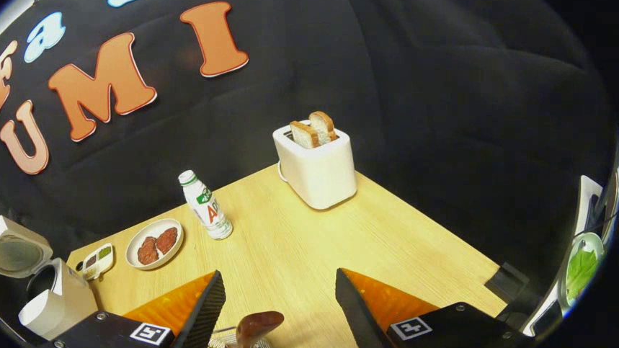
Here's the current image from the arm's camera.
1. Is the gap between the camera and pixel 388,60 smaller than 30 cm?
No
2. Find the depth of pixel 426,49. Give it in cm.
Roughly 56.3 cm
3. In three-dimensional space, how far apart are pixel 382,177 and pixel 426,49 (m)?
Roughly 0.684 m
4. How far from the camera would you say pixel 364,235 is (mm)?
Roughly 403 mm
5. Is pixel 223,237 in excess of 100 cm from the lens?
No
